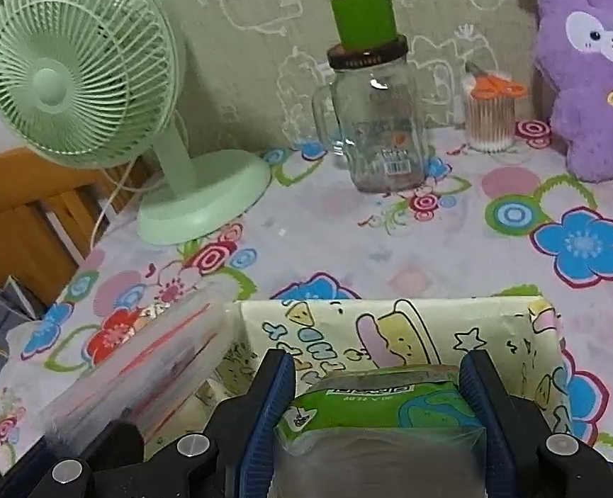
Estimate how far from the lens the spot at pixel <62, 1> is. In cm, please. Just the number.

25.8

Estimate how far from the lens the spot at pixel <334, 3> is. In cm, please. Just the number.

32.6

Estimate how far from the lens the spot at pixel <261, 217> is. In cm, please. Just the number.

44.2

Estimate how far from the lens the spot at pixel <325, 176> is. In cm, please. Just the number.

47.0

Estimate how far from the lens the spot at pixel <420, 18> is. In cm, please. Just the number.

42.2

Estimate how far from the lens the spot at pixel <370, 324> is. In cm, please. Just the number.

17.4

